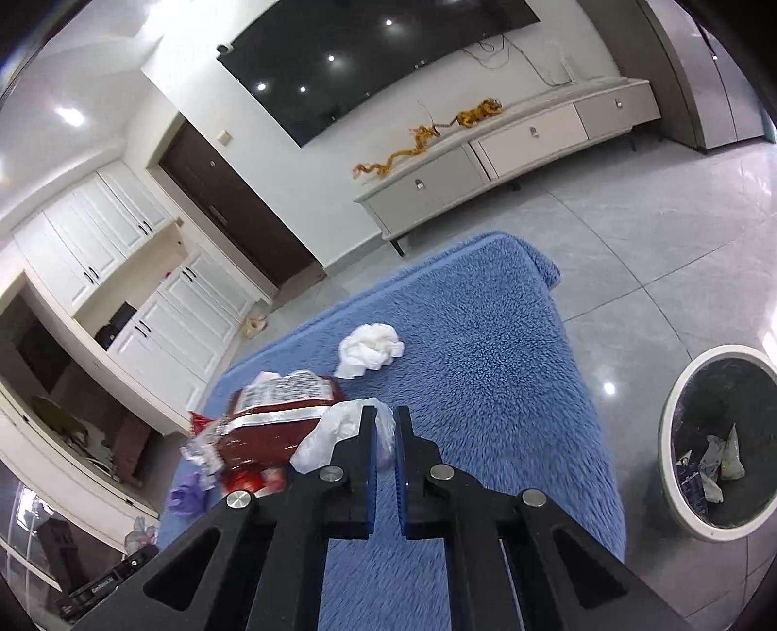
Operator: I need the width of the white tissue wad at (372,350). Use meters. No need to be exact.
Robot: Roughly 0.06 meters
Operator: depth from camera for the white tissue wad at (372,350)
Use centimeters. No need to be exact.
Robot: Roughly 26 centimeters
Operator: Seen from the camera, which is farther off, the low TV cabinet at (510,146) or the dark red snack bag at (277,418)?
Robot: The low TV cabinet
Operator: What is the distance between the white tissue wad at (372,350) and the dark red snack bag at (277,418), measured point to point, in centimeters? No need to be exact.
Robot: Roughly 10 centimeters
